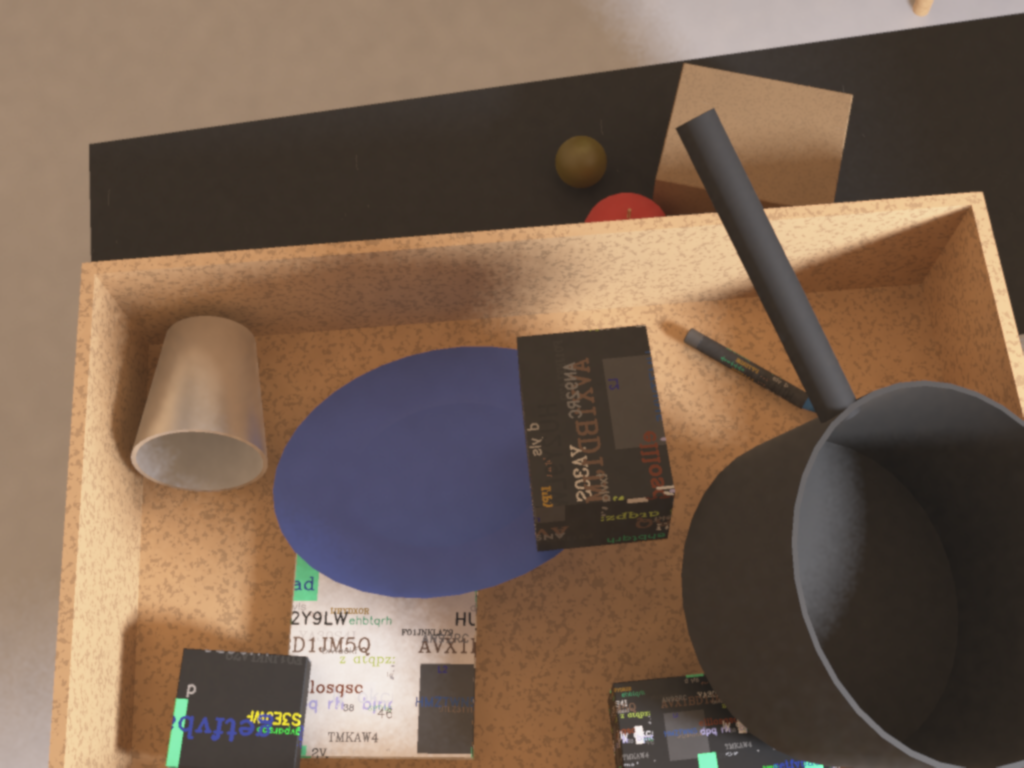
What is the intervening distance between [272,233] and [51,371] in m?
1.089

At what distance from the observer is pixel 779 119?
35.20 inches

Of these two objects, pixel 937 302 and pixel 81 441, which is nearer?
pixel 81 441

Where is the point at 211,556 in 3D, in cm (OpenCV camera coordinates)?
(-21.0, 12.1, 85.2)

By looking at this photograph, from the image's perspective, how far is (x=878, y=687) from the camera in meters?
0.714

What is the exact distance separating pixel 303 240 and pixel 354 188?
5.9 cm

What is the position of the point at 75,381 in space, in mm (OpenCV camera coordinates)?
(-279, -2, 778)

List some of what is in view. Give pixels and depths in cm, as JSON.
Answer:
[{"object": "box", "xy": [594, 438], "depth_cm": 71.2}, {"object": "pot", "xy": [865, 545], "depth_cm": 73.9}]

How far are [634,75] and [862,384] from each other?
0.316 meters

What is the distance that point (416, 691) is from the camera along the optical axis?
0.797 meters

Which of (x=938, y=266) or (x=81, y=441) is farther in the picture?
(x=938, y=266)

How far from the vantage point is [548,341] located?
2.455ft

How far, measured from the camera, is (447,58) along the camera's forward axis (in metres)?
2.093

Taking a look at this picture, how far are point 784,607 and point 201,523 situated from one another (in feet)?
1.454

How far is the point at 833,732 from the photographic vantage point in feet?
1.997

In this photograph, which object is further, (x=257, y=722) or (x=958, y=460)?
(x=257, y=722)

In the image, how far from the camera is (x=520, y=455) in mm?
825

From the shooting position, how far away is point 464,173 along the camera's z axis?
38.01 inches
